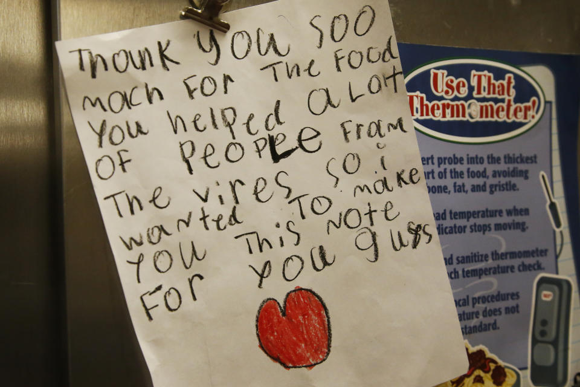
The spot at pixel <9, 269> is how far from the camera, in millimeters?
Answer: That's 364 millimeters.
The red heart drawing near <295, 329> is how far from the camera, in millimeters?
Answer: That's 352 millimeters.
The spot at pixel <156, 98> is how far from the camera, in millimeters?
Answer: That's 336 millimeters.
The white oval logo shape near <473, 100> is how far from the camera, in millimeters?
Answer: That's 392 millimeters.
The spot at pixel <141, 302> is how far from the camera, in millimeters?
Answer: That's 333 millimeters.
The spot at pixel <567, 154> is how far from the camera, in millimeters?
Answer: That's 415 millimeters.
